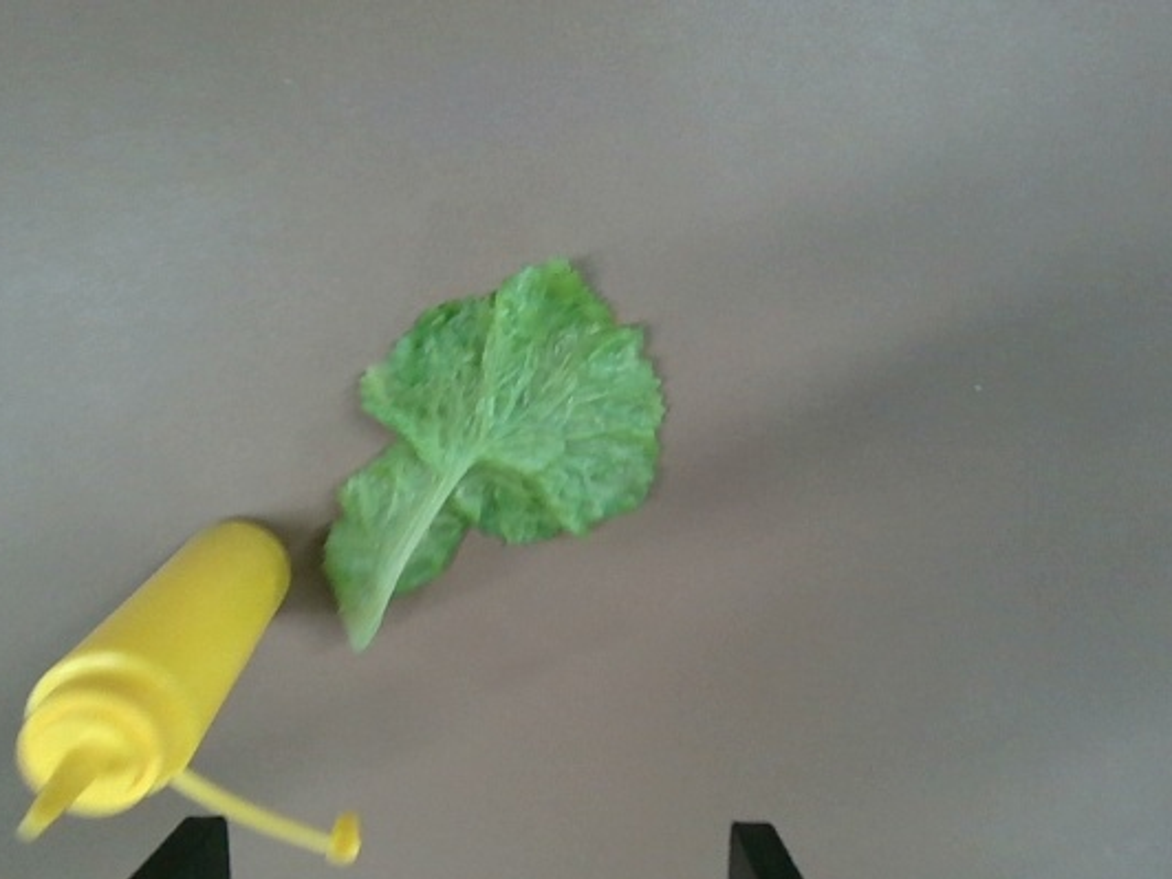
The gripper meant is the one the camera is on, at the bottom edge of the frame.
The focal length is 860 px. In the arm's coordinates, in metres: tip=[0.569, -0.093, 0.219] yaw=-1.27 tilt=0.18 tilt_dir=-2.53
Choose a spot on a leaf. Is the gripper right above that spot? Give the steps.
Leaf: pixel (521, 402)
Where the gripper would land: (483, 526)
Error right in the image ≈ 0.017 m
Error up in the image ≈ 0.055 m
Image right, in the arm's axes = (cos(yaw), sin(yaw)) = (cos(-1.27), sin(-1.27)) = (0.296, -0.955)
Image up, in the arm's axes = (-sin(yaw), cos(yaw)) = (0.955, 0.296)
Move = error right × image right + error up × image up = 0.017 × (0.296, -0.955) + 0.055 × (0.955, 0.296) = (0.058, 0.000) m
New position = tip + move = (0.569, -0.093) + (0.058, 0.000) = (0.627, -0.093) m
Distance to move = √(0.058² + 0.000²) = 0.058 m
Lined up (within 0.02 m)? 0.058 ≥ 0.02, so no
